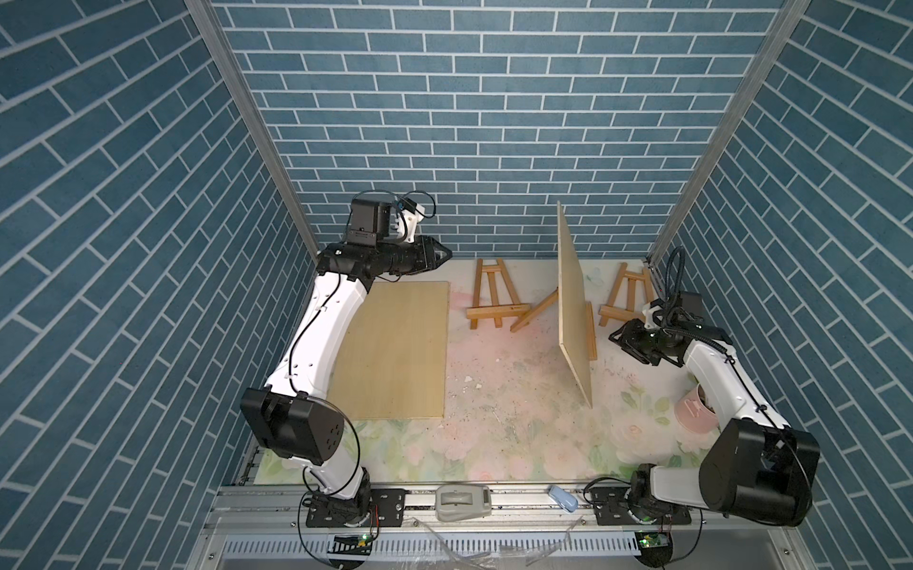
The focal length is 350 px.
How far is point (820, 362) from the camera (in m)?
0.67
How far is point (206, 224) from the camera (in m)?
0.74
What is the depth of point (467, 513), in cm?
73.3
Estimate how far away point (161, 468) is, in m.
0.63
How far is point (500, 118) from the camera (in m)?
0.89
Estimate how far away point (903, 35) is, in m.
0.54
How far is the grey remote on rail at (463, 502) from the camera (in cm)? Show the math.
Actual span ≈ 7.7 cm
Opposite edges: (463, 484), (463, 521)
Span in the image = 521 - 484 = 37 px
Depth = focal length · actual span / span in the image = 350 · 7.7 / 37 = 72.8 cm
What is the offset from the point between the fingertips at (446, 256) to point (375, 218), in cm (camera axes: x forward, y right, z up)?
-17.1, -10.3, 4.7
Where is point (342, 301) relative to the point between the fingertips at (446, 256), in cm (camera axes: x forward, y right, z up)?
-25.7, -12.6, -8.9
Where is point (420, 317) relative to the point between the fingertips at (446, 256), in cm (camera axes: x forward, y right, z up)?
30.5, -10.4, -15.3
